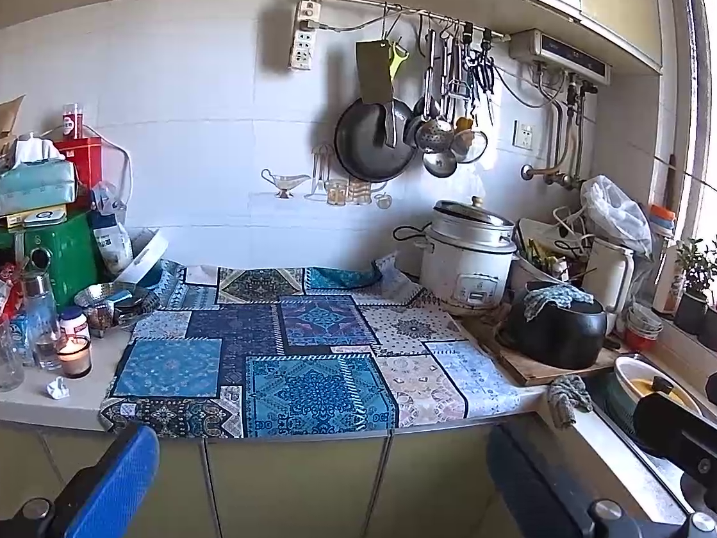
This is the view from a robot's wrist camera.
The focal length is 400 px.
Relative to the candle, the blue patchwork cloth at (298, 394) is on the right in the image.
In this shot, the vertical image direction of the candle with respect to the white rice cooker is down.
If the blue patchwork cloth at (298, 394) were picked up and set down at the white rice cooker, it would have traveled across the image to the right.
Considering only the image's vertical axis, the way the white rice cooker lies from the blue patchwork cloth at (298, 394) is up.
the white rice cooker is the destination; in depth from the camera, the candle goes farther
